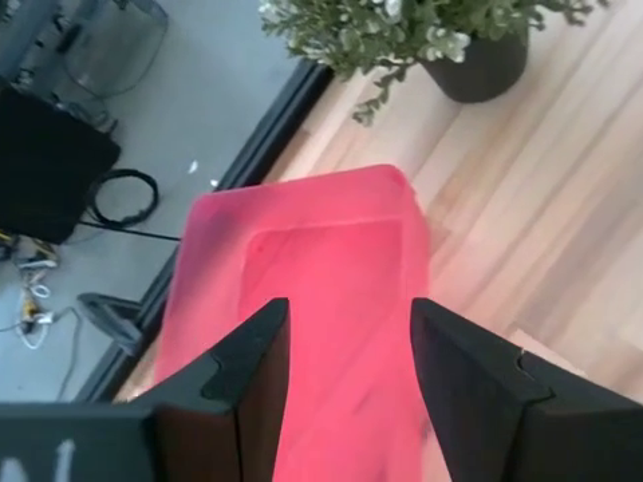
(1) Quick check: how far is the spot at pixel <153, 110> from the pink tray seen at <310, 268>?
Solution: roughly 2.04 m
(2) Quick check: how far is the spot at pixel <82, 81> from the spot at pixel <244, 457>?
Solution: roughly 2.99 m
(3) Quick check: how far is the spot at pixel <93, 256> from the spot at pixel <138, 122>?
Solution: roughly 0.69 m
